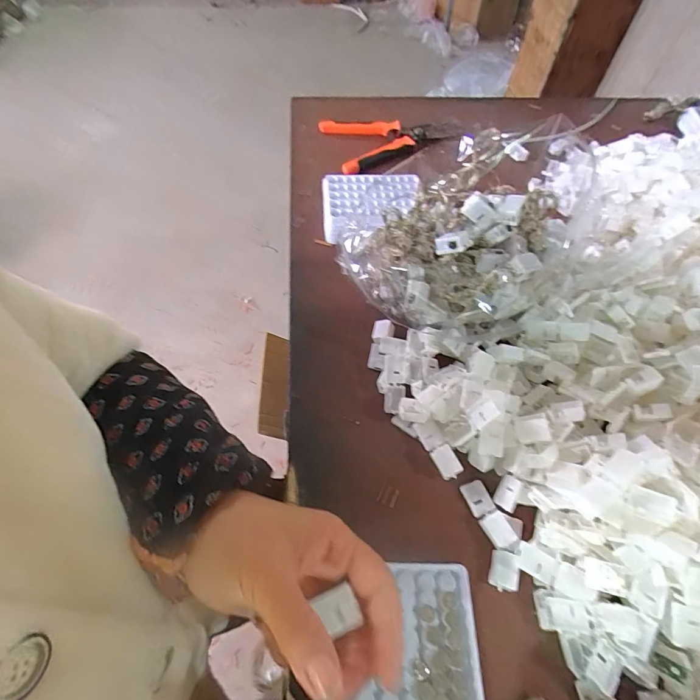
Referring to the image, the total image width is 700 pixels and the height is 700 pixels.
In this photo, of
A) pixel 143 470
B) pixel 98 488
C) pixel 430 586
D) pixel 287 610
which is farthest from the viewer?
pixel 430 586

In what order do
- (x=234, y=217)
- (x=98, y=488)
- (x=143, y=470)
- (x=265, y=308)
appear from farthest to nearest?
(x=234, y=217) → (x=265, y=308) → (x=143, y=470) → (x=98, y=488)

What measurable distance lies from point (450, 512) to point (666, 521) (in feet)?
0.480

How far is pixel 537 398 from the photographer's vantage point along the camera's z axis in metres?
0.383

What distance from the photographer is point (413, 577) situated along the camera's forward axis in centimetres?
30.8

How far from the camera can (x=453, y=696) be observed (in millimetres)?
268

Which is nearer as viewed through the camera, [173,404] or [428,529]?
[173,404]

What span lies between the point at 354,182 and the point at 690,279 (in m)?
0.386

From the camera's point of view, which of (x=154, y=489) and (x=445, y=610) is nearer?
(x=154, y=489)

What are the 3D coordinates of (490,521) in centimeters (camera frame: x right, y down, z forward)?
(11.6, 14.1, 32.7)

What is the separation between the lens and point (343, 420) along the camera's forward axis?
1.257ft

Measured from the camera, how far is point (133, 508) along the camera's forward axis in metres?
0.231

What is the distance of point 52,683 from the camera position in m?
0.179

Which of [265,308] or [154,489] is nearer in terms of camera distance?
[154,489]

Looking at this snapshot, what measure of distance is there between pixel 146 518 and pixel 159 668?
0.104 m

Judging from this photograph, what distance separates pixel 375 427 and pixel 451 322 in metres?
0.124

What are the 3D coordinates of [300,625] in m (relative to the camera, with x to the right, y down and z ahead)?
(-0.023, 0.128, 0.185)

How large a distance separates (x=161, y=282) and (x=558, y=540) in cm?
139.9

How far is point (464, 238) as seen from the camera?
13.52 inches

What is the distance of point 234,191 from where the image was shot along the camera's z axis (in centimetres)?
178.1

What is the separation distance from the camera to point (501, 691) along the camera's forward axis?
27.8cm

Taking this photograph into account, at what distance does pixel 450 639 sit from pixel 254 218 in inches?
66.00

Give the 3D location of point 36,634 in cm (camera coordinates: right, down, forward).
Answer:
(-14.1, 12.8, 17.9)
